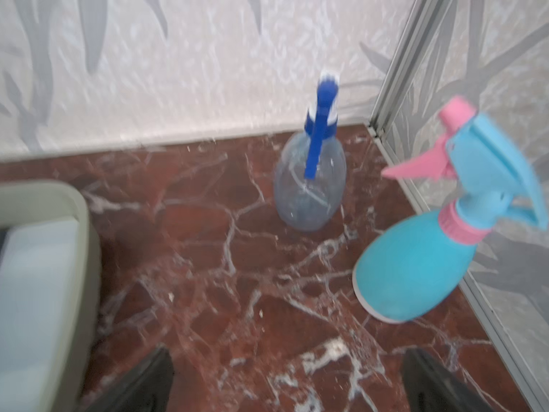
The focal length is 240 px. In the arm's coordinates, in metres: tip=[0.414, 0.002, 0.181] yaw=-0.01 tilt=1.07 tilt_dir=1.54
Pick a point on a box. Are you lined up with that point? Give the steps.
Box: at (21, 199)
Spot straight below the gripper: (279, 381)
Gap right in the picture ≈ -0.289 m
Gap up in the picture ≈ 0.150 m
Picture right, in the arm's axes = (cos(yaw), sin(yaw)) = (cos(-0.01), sin(-0.01)) = (1.000, -0.010)
Picture up, in the arm's axes = (-sin(yaw), cos(yaw)) = (0.010, 1.000)
Move = gap right × picture right + gap up × picture up = -0.289 × (1.000, -0.010) + 0.150 × (0.010, 1.000) = (-0.287, 0.153) m
New position = tip + move = (0.414, 0.002) + (-0.287, 0.153) = (0.127, 0.155) m
Length of the move = √((-0.287)² + 0.153²) = 0.325 m
Lined up (within 0.02 m)? 0.325 ≥ 0.02, so no
